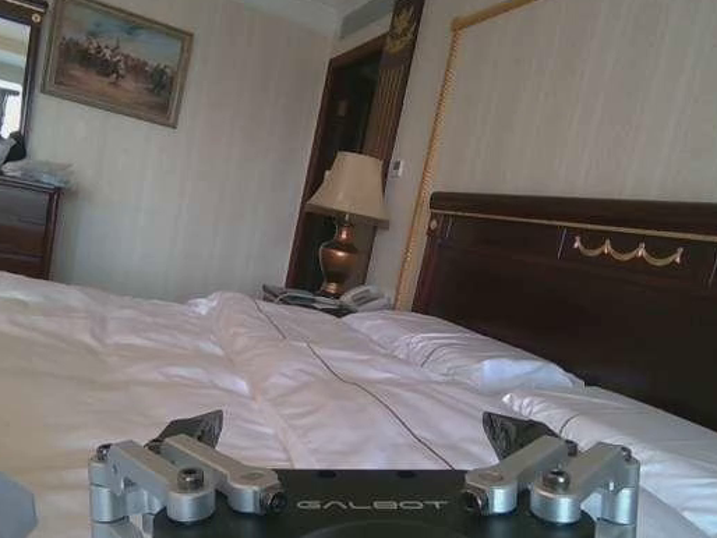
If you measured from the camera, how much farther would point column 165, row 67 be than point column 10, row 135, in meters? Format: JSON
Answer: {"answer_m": 0.47}
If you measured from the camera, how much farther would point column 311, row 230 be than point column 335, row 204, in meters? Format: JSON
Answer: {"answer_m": 1.32}
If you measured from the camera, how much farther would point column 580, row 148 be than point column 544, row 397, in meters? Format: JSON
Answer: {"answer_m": 0.59}
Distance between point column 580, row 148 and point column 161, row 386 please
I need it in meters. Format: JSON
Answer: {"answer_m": 1.54}
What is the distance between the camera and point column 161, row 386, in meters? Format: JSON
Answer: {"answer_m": 0.94}
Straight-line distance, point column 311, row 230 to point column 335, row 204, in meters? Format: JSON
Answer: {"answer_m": 1.34}
